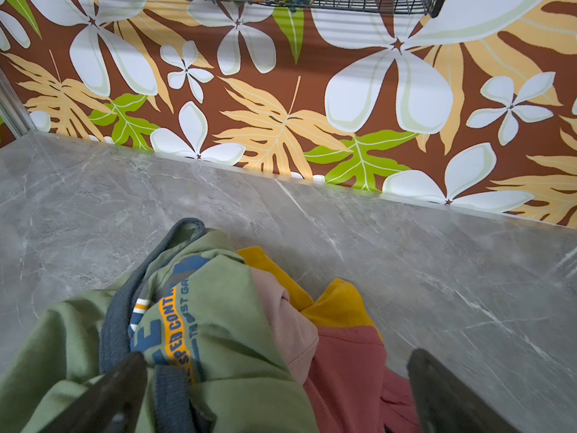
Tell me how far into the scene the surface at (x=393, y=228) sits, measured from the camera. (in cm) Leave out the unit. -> 44
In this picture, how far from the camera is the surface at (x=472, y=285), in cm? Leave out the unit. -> 37
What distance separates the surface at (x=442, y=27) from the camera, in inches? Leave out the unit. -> 14
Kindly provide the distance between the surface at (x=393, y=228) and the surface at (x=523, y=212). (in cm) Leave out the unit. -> 24
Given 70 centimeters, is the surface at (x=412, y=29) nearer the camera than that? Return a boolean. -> true
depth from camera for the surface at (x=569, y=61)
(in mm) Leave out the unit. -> 341
